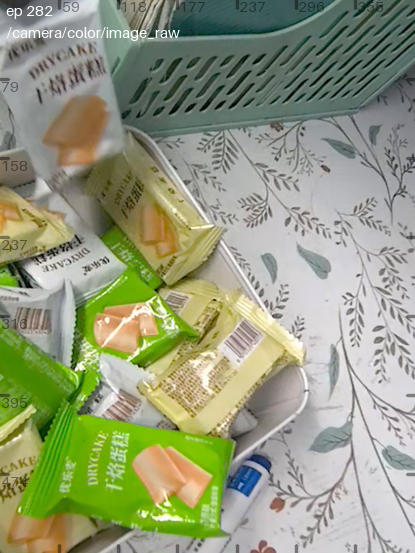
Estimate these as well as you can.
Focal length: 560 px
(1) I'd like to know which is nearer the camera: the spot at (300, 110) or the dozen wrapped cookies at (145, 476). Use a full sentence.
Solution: Comparing the spot at (300, 110) and the dozen wrapped cookies at (145, 476), the smaller distance from the camera belongs to the dozen wrapped cookies at (145, 476).
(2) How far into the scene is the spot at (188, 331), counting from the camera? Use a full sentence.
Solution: Looking through the camera, the spot at (188, 331) is about 298 mm away.
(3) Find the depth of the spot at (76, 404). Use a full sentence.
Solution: The spot at (76, 404) sits 267 mm from the camera.
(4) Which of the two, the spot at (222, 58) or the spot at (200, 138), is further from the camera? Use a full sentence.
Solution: As for the spot at (222, 58) and the spot at (200, 138), the farther away is the spot at (200, 138).
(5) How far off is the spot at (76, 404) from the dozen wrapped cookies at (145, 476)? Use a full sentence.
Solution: Going straight from the dozen wrapped cookies at (145, 476) to the spot at (76, 404) covers 53 mm.
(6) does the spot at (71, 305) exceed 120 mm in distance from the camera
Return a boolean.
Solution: true
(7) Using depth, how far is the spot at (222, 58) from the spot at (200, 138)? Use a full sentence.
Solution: Measured in 3D, the distance from the spot at (222, 58) to the spot at (200, 138) is 77 mm.
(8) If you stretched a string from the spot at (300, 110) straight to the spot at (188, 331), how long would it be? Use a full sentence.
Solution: The straight-line distance between the spot at (300, 110) and the spot at (188, 331) is 253 mm.
